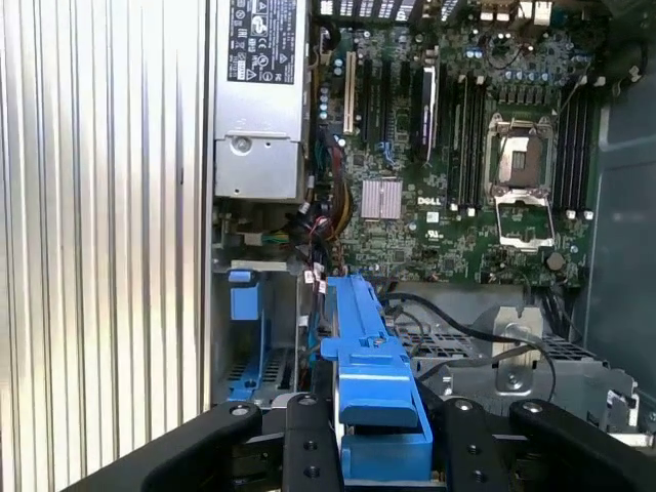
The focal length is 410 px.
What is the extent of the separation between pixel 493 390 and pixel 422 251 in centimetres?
16.6

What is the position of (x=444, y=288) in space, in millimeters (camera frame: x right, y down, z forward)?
(142, 45, 494)

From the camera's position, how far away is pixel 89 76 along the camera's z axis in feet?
1.02

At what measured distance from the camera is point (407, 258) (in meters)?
0.48

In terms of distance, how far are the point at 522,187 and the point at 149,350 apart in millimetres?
426

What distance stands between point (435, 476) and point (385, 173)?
392 millimetres

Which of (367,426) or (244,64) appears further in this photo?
(244,64)

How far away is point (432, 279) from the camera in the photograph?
0.47 m

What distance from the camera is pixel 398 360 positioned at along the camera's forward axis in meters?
0.13

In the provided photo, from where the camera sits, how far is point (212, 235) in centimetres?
32.0

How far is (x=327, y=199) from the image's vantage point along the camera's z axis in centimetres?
44.0

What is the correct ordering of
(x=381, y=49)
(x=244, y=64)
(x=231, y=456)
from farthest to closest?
(x=381, y=49) > (x=244, y=64) > (x=231, y=456)

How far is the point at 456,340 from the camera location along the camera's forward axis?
18.06 inches

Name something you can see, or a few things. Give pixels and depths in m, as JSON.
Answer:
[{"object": "blue rail", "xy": [368, 378], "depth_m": 0.119}, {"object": "motherboard", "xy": [451, 133], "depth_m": 0.461}]

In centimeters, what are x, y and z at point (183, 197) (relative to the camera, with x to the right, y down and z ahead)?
(-11.1, -4.2, 31.3)

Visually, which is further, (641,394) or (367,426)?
(641,394)

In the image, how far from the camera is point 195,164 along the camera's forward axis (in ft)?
1.02

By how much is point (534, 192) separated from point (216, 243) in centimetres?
36.4
